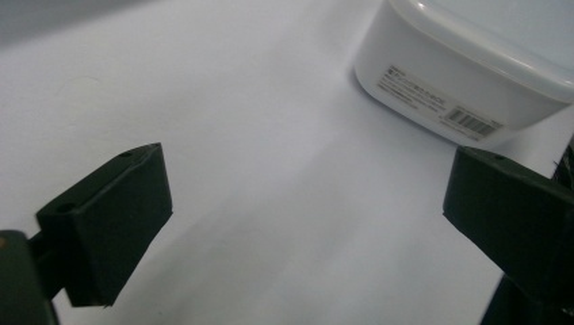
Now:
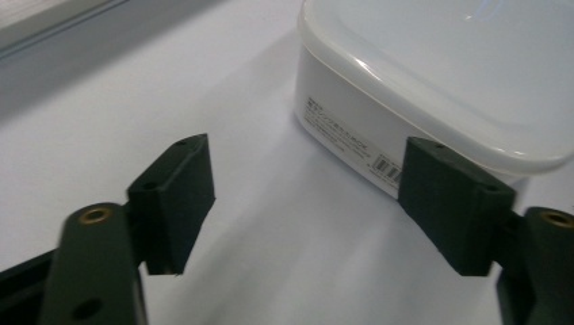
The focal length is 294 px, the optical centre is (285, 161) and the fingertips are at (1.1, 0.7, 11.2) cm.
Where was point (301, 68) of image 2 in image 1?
[376, 29]
